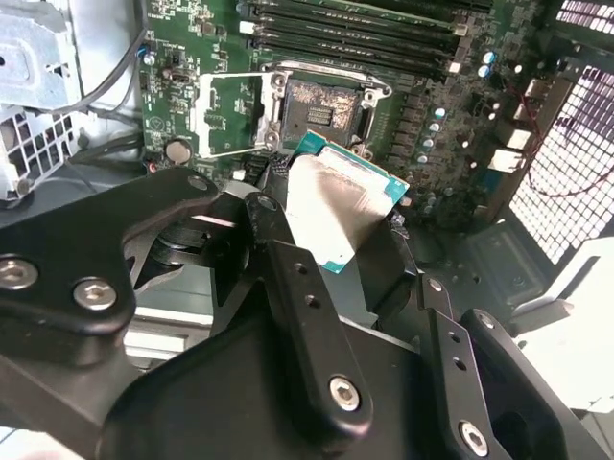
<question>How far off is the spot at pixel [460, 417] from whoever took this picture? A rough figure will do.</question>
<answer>It's 7 centimeters away.</answer>
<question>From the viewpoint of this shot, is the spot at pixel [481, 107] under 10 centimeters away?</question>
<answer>no</answer>
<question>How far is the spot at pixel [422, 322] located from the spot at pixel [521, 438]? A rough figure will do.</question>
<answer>The distance is about 3 centimeters.</answer>
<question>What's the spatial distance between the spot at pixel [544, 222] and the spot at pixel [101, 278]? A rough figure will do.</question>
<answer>Close to 29 centimeters.</answer>
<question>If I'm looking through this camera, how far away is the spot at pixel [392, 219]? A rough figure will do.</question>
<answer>15 centimeters.</answer>
